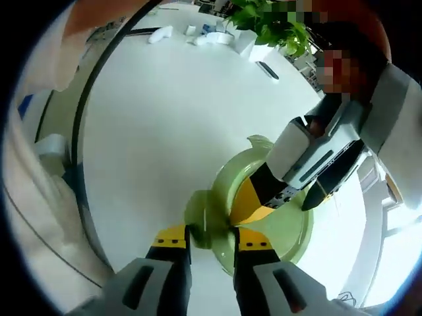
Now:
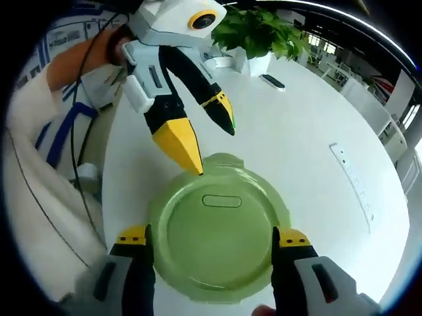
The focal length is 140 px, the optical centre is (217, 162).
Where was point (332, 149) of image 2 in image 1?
hidden
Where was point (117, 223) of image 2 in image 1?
[117, 220]
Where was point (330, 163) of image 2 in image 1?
hidden
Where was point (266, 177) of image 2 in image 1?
hidden
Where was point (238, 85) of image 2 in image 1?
[238, 65]
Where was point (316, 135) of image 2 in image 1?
hidden
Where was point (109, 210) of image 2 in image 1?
[99, 202]
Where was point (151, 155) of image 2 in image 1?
[155, 125]
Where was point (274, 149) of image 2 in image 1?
[276, 136]
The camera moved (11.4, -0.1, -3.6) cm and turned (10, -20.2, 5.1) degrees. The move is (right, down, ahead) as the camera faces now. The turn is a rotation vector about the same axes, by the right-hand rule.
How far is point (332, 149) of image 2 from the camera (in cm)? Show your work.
Match in image 1: hidden, so can't triangulate
Depth ≈ 29.3 cm
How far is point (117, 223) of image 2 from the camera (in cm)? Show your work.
Match in image 1: (117, 220)
Lens distortion: too large to triangulate
Depth ≈ 19.1 cm
